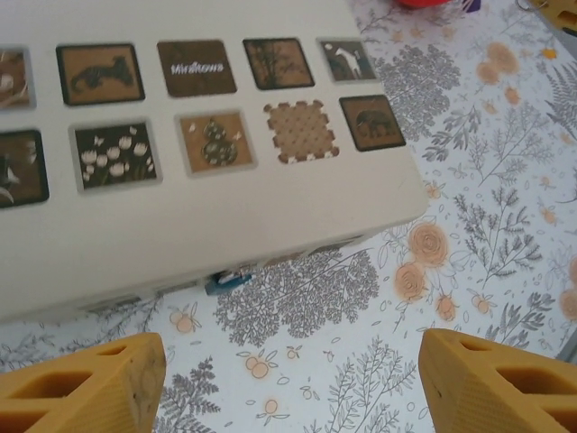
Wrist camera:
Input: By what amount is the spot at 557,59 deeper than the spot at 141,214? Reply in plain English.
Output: Depth-wise, the spot at 557,59 exceeds the spot at 141,214 by 289 millimetres.
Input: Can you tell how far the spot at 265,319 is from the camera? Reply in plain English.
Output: The spot at 265,319 appears at a camera distance of 254 millimetres.
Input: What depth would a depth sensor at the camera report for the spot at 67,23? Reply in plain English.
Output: Measured from the camera, the spot at 67,23 is 191 millimetres away.
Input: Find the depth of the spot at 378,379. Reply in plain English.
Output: The distance from the camera to the spot at 378,379 is 263 millimetres.
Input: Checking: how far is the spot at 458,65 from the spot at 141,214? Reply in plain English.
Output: The segment joining the spot at 458,65 and the spot at 141,214 has a length of 393 millimetres.
